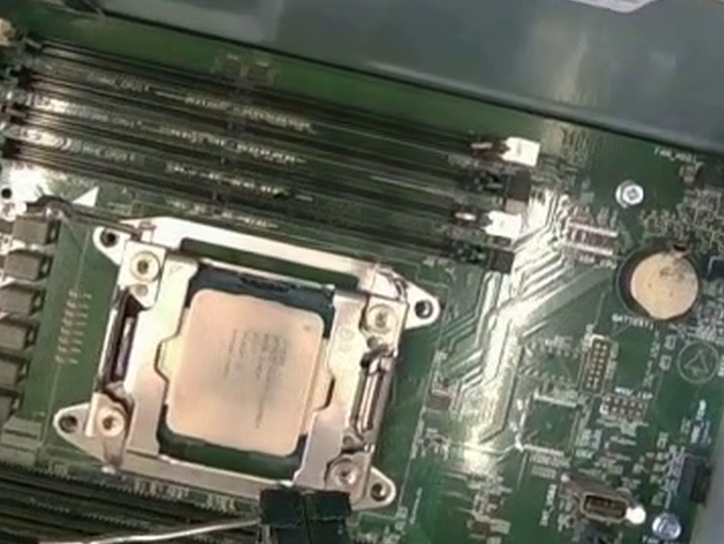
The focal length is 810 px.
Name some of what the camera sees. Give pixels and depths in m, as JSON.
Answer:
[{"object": "locking lever", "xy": [155, 538], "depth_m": 0.231}, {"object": "cpu", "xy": [250, 362], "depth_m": 0.228}]

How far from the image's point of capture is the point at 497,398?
0.250m

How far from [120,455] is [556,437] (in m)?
0.129

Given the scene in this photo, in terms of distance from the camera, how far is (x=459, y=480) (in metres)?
0.251

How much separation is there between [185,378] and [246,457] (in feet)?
0.099

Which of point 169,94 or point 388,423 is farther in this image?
point 388,423

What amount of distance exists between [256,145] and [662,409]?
145 millimetres

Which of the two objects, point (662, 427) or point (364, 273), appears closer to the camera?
point (364, 273)

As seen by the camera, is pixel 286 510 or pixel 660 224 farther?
pixel 660 224

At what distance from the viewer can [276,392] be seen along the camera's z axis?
230mm

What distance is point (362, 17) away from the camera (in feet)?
0.571

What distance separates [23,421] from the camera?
0.229m

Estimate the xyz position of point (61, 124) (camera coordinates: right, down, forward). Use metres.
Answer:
(-0.085, -0.042, 0.219)

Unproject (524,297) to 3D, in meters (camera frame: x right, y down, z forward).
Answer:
(0.047, 0.007, 0.247)

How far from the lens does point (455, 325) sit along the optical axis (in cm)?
24.5

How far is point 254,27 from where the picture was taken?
207 mm

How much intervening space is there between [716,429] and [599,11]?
165 mm

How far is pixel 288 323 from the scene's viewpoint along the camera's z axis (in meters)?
0.229
